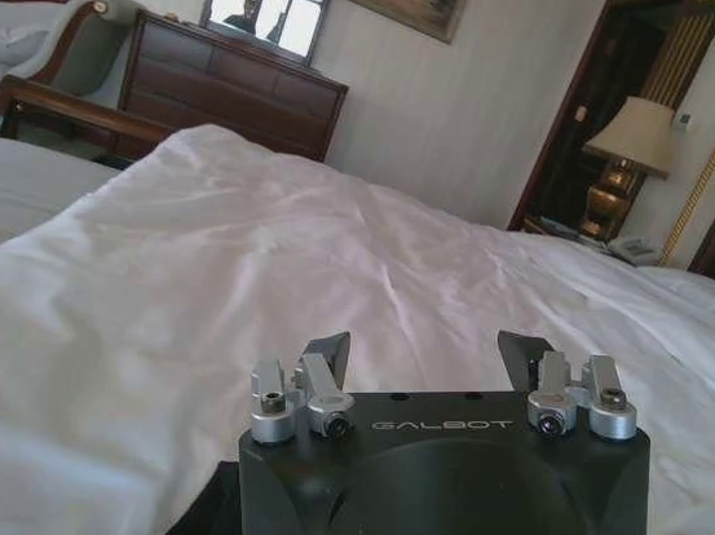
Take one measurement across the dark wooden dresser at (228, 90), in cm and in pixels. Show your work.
Physical size ≈ 112.7 cm
Opposite edges: (129, 61), (335, 122)
Apparent size = √((335 − 129)² + (122 − 61)²) = 215 px
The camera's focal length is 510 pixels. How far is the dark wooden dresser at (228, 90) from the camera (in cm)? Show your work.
Distance = focal length × physical size ÷ apparent size = 510 × 112.7 ÷ 215 = 267.3 cm
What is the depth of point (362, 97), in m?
3.467
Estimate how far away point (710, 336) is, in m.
1.022
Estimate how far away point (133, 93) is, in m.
2.715
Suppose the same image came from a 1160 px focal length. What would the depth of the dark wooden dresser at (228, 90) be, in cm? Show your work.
Distance = focal length × physical size ÷ apparent size = 1160 × 112.7 ÷ 215 = 608.1 cm
